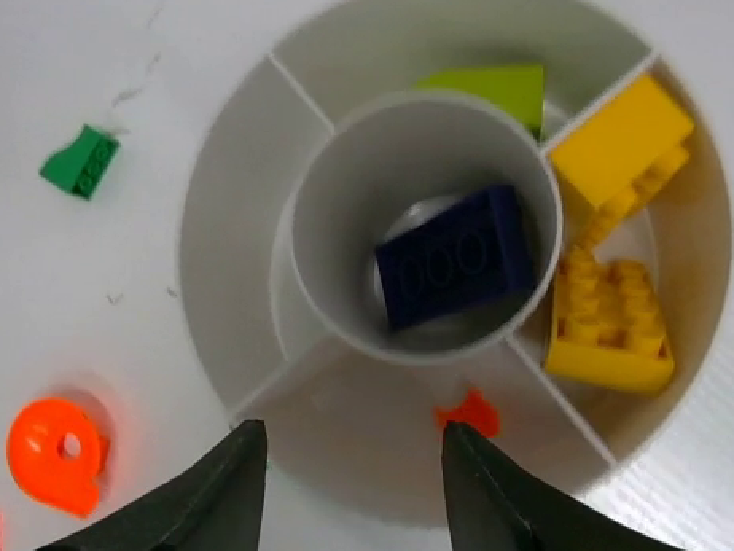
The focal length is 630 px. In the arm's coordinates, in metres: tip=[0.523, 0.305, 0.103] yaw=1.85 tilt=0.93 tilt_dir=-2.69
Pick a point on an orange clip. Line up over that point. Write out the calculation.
Orange clip: at (58, 448)
Going straight down, the gripper lands at: (411, 413)
Offset right in the image ≈ -0.166 m
Offset up in the image ≈ -0.018 m
Image right, in the arm's axes = (cos(yaw), sin(yaw)) = (cos(1.85), sin(1.85)) = (-0.276, 0.961)
Image up, in the arm's axes = (-sin(yaw), cos(yaw)) = (-0.961, -0.276)
Move = offset right × image right + offset up × image up = -0.166 × (-0.276, 0.961) + (-0.018) × (-0.961, -0.276) = (0.063, -0.155) m
Goal = tip + move = (0.523, 0.305) + (0.063, -0.155) = (0.586, 0.150) m
Length of the move = √(0.063² + (-0.155)²) = 0.167 m
Lined up already (within 0.02 m)? 0.167 ≥ 0.02, so no
